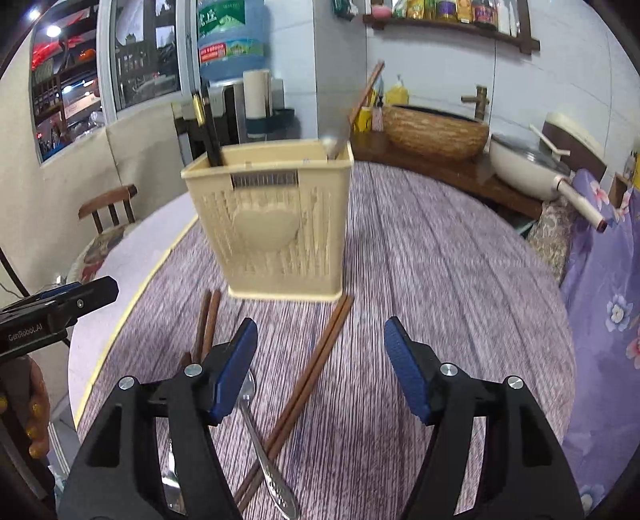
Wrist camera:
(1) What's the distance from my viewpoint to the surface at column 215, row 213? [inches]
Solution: 7.8 in.
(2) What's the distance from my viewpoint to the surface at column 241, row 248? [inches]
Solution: 8.9 in.
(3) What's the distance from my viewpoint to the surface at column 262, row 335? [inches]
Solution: 9.3 in.
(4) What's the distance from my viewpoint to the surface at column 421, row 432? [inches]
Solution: 6.1 in.
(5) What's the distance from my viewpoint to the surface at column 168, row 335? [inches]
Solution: 9.1 in.
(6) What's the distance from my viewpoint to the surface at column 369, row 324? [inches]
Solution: 9.6 in.
